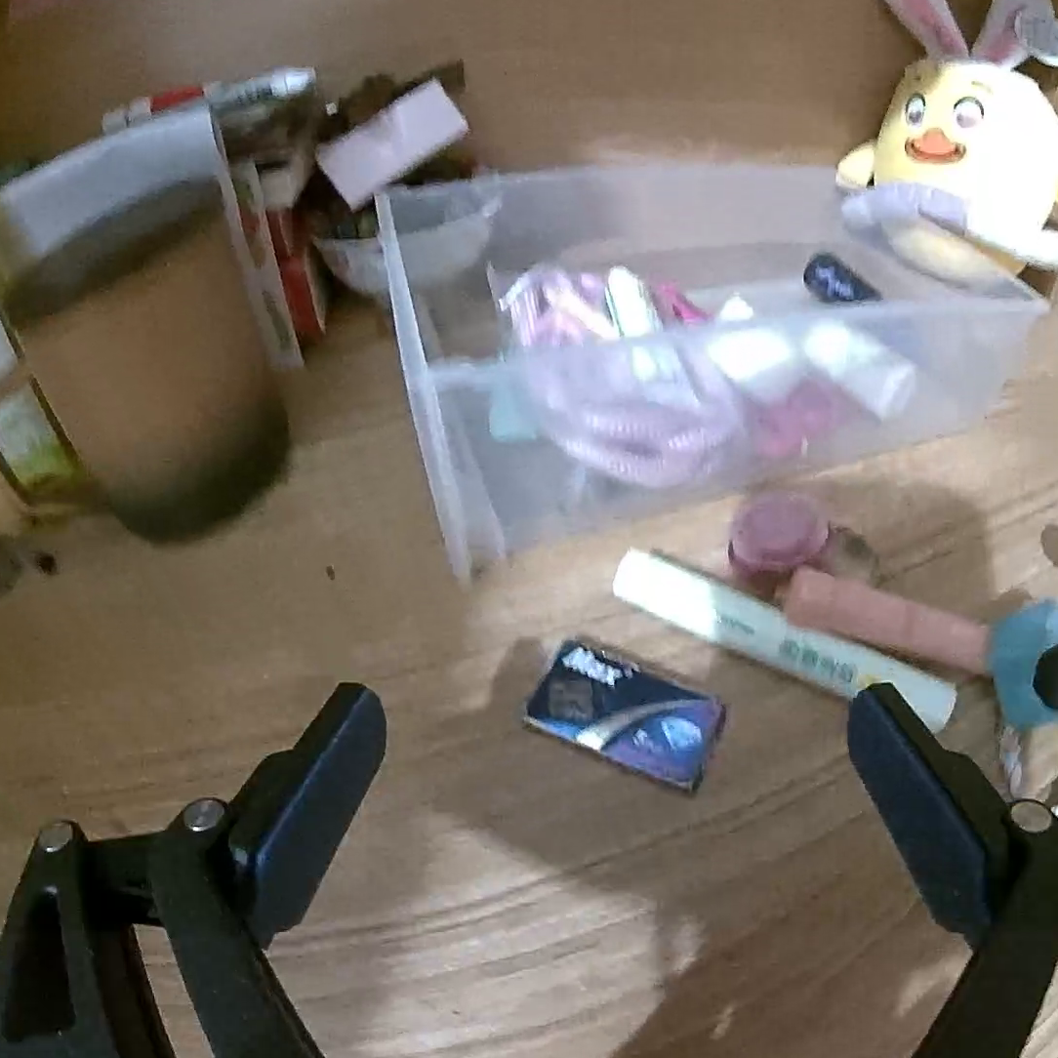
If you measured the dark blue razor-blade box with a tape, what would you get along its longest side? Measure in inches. 1.9 in
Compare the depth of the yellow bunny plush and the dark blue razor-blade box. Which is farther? The yellow bunny plush
